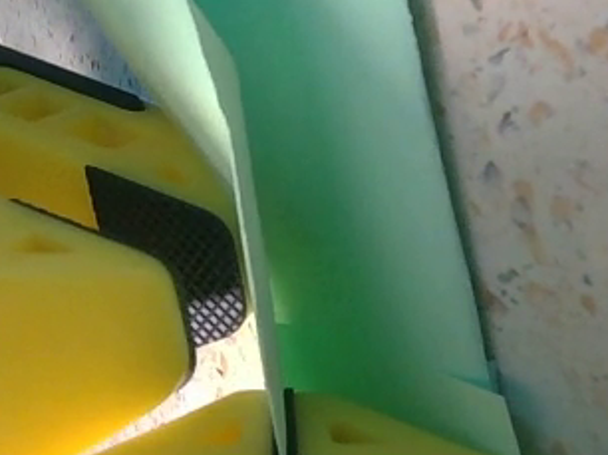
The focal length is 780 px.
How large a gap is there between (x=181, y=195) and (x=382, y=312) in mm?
28

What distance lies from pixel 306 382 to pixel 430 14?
5.3 centimetres

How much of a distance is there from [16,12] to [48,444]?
19.5 cm

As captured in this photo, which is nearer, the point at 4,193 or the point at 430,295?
the point at 430,295

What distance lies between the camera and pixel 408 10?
75mm

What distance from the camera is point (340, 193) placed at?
91 millimetres

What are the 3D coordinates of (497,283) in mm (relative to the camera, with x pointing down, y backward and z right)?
(5, -75, 18)

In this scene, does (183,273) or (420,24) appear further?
(183,273)

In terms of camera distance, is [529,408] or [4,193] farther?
[4,193]

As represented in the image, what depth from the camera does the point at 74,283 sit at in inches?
3.07

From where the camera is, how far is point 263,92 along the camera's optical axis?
0.323 ft

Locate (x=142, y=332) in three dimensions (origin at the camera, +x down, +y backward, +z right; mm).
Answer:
(11, -83, -17)

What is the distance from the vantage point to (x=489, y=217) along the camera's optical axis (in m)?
0.074

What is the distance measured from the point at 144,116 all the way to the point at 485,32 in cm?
6.3

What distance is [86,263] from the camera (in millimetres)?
79

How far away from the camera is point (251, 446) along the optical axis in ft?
0.254

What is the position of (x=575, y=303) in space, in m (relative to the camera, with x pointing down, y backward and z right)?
(0.006, -0.067, 0.023)

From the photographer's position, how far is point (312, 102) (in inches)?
3.57

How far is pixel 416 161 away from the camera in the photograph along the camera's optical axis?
0.079 metres

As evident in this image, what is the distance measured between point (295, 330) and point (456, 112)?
0.140ft
